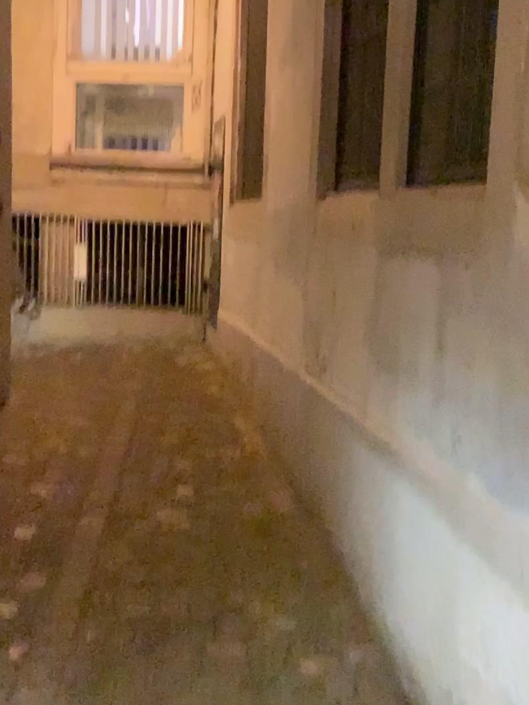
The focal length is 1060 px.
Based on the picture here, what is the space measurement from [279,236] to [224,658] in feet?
6.23

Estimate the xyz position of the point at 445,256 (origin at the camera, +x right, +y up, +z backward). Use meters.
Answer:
(0.40, 0.21, -2.32)

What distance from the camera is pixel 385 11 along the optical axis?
283 cm

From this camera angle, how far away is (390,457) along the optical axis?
2618mm

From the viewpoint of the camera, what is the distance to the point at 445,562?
2.21 m

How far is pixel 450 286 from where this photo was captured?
2275 millimetres

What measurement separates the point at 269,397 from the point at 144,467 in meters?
0.56

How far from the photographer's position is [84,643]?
8.66 ft

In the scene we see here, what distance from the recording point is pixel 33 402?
196 inches

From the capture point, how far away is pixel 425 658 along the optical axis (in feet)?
7.69

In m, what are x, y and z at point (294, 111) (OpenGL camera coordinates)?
(0.11, 0.87, -3.79)

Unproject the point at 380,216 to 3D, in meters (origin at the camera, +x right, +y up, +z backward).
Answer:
(0.31, 0.36, -2.83)

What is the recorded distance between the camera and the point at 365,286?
116 inches

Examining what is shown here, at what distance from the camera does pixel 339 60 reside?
11.0 ft
